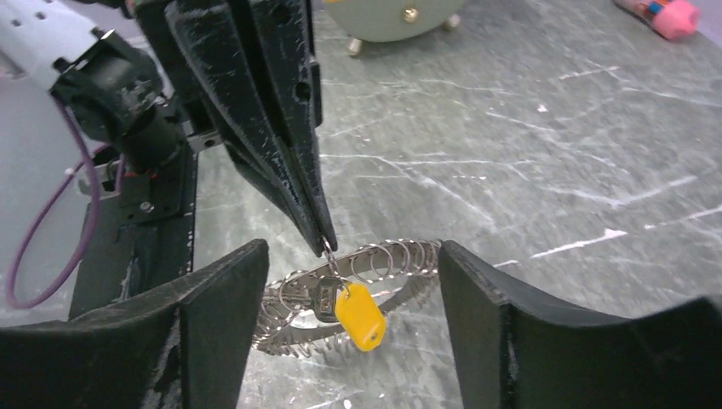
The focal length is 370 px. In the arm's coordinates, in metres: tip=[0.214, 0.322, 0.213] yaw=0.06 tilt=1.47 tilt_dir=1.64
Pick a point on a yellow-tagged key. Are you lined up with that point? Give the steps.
Yellow-tagged key: pixel (359, 315)
Going straight down, the gripper lands at: (364, 293)
Gap right in the image: about -0.003 m
Gap up in the image: about -0.010 m
Image right, in the arm's axes = (cos(yaw), sin(yaw)) = (cos(0.06), sin(0.06)) = (0.998, 0.060)
Image up, in the arm's axes = (-sin(yaw), cos(yaw)) = (-0.060, 0.998)
Move = gap right * image right + gap up * image up = -0.003 * (0.998, 0.060) + (-0.010) * (-0.060, 0.998) = (-0.002, -0.010) m
Target = tip + move = (0.214, 0.322) + (-0.002, -0.010) = (0.212, 0.312) m
Length of the move = sqrt((-0.002)^2 + (-0.010)^2) = 0.010 m
Lined up (within 0.02 m)? 0.010 < 0.02, so yes
